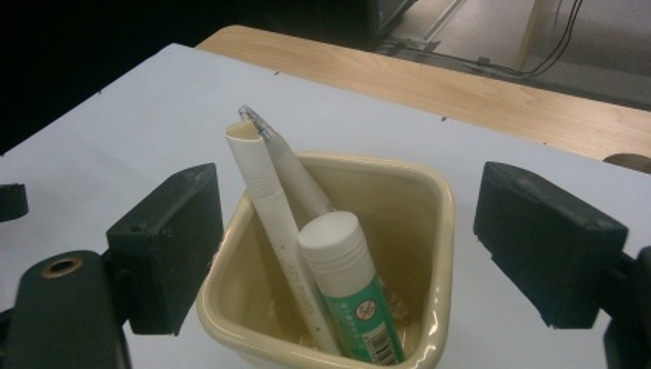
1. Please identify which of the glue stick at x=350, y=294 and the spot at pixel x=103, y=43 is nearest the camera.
The closer one is the glue stick at x=350, y=294.
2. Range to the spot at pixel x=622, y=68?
About 130.3 cm from the camera.
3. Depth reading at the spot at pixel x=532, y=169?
That's 25.6 cm.
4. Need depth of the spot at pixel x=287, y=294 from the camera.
I'd estimate 17.5 cm.
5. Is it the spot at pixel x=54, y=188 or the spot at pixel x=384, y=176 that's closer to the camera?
The spot at pixel x=384, y=176 is the nearer one.
